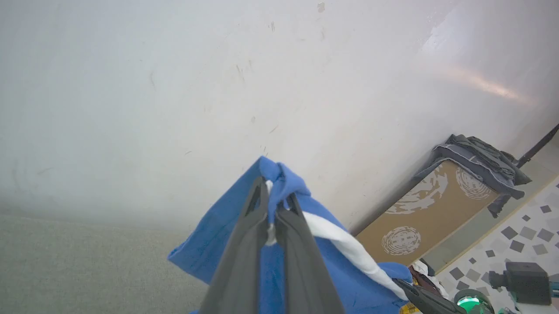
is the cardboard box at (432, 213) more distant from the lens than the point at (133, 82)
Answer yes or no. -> Yes
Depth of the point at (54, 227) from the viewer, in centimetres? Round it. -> 29cm
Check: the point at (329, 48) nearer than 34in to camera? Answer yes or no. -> Yes
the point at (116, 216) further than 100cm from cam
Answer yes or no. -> No
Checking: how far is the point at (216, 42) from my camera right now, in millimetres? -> 340mm
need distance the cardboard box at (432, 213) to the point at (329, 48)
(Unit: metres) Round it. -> 0.85m
